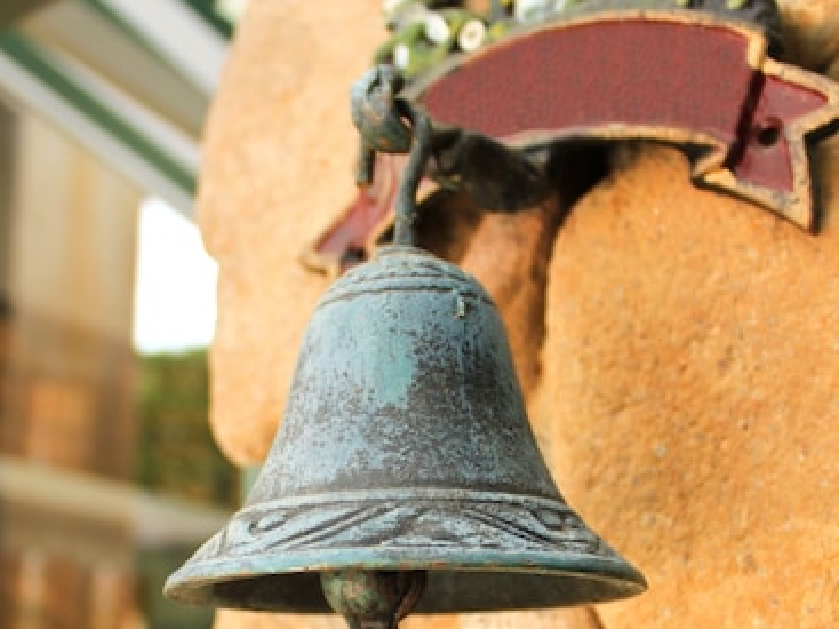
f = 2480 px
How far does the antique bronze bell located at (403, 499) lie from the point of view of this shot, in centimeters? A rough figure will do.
60 centimeters
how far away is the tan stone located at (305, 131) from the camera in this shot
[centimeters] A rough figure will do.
79 centimeters
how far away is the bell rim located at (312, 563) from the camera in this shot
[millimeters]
583 millimeters
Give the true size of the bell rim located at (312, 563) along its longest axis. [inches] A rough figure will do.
5 inches
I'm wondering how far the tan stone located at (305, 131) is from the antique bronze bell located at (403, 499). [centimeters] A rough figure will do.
22 centimeters
